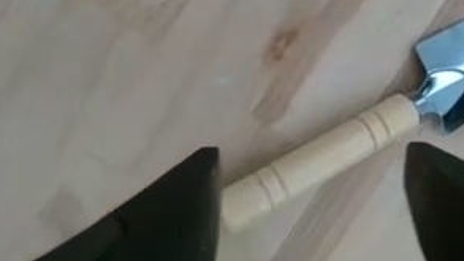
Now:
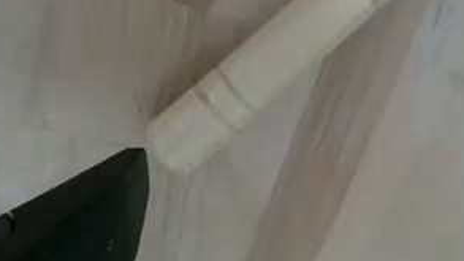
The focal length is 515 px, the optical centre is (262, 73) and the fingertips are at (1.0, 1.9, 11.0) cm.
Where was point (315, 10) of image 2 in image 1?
[337, 143]
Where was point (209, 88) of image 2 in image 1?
[265, 176]
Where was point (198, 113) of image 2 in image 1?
[256, 191]
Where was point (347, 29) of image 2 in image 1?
[354, 160]
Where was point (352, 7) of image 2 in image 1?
[360, 146]
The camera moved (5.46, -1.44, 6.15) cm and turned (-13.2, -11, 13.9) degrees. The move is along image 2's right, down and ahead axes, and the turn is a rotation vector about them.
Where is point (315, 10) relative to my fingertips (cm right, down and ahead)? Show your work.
In image 1: (337, 143)
Lens distortion: small
Without the rotation = (337, 143) rotated by (13.2, 11, -13.9) degrees = (442, -8)
Disparity in x = 442 − 315 = 127 px
Pixels from centre = 442 − 262 = 180 px
Depth = (focal length × move right − pixels from centre × move ahead) ÷ disparity = (515 × 5.46 − 180 × 6.15) ÷ 127 = (2811.9 − 1107) ÷ 127 = 1704.9 ÷ 127 = 13.4 cm
Right of the camera = (x − centre x) × depth ÷ focal length = (315 − 262) × 13.4 ÷ 515 = 1.4 cm
Down from the camera = (y − centre y) × depth ÷ focal length = (10 − 73) × 13.4 ÷ 515 = -1.6 cm
Offset = (right, down, depth) − fingertips = (1.4, -1.6, 13.4) − (1.0, 1.9, 11.0) = (0.4, -3.5, 2.4) cm
Between the fingers? no
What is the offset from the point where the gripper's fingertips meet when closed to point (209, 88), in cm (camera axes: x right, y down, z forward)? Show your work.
In image 1: (265, 176)
Lens distortion: small
Without the rotation = (265, 176) rotated by (13.2, 11, -13.9) degrees = (374, 42)
Disparity in x = 374 − 209 = 165 px
Pixels from centre = 374 − 262 = 112 px
Depth = (focal length × move right − pixels from centre × move ahead) ÷ disparity = (515 × 5.46 − 112 × 6.15) ÷ 165 = (2811.9 − 688.8) ÷ 165 = 2123.1 ÷ 165 = 12.9 cm
Right of the camera = (x − centre x) × depth ÷ focal length = (209 − 262) × 12.9 ÷ 515 = -1.3 cm
Down from the camera = (y − centre y) × depth ÷ focal length = (88 − 73) × 12.9 ÷ 515 = 0.4 cm
Offset = (right, down, depth) − fingertips = (-1.3, 0.4, 12.9) − (1.0, 1.9, 11.0) = (-2.3, -1.5, 1.9) cm
Between the fingers? no
